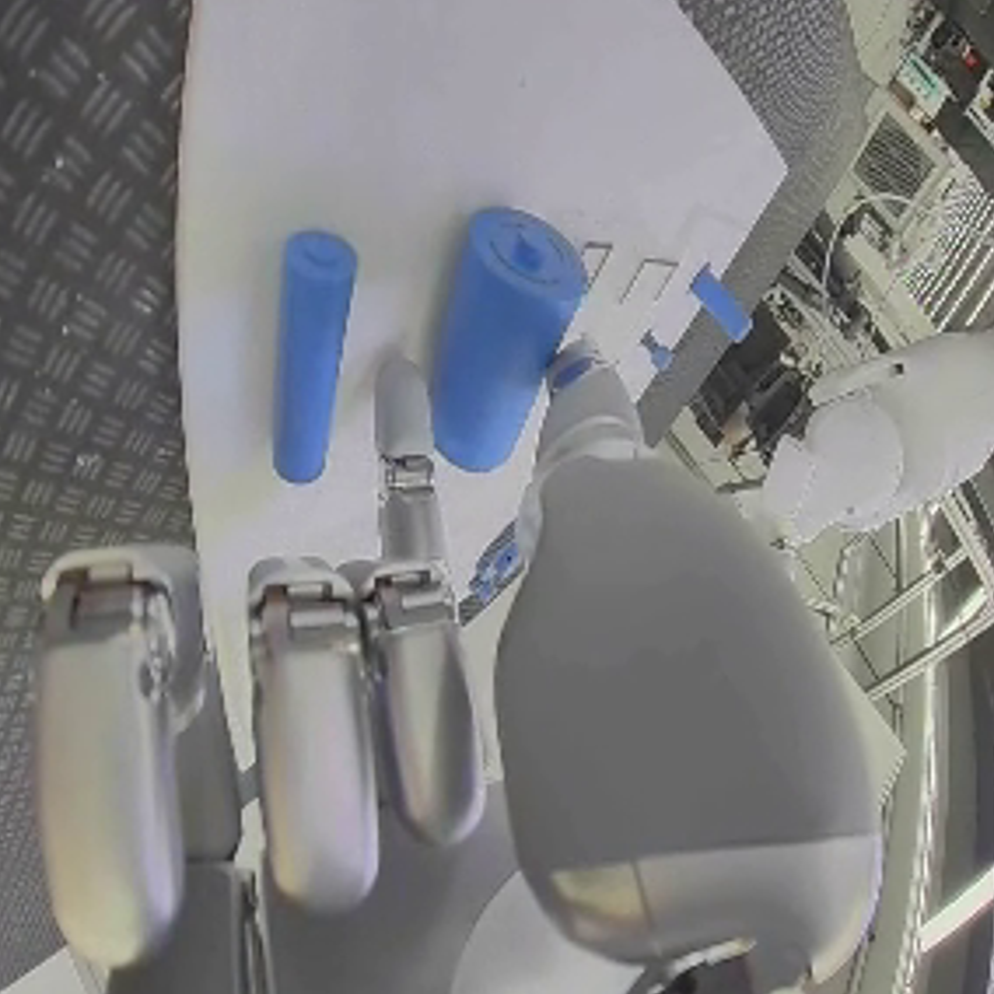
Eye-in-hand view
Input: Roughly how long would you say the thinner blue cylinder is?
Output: About 1.9 inches.
